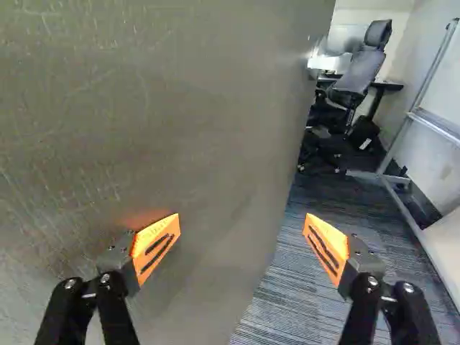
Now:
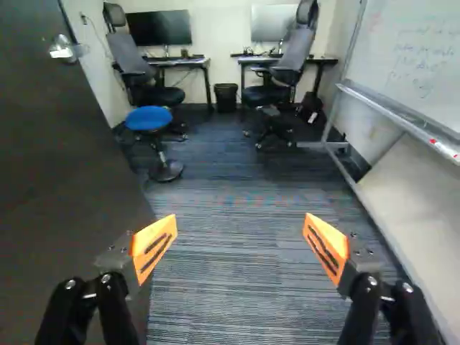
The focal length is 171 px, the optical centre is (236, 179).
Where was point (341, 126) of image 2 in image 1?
[402, 159]
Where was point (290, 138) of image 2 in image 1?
[338, 164]
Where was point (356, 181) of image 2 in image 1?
[421, 228]
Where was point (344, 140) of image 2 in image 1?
[404, 175]
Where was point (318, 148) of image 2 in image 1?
[372, 180]
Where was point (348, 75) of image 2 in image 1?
[422, 104]
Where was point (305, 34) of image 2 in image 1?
[374, 56]
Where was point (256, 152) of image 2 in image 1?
[298, 174]
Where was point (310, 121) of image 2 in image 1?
[361, 148]
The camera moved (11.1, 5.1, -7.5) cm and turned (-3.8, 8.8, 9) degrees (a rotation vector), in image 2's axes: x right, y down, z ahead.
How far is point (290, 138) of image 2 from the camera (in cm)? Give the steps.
Match in image 1: (338, 164)
Lens distortion: small
Without the rotation = (338, 164) rotated by (3.8, -8.8, -9) degrees = (302, 141)
Shift in x = 302 - 290 = 12 px
Pixels from centre = 302 - 236 = 66 px
Depth = (focal length * move right - pixels from centre * move ahead) / shift = (171 * 11.1 - 66 * (-7.5)) / 12 = (1898.1 - (-495)) / 12 = 2393.1 / 12 = 199.4 cm
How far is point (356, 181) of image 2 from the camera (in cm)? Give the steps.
Match in image 1: (421, 228)
Lens distortion: too large to triangulate
Depth: about 147.0 cm
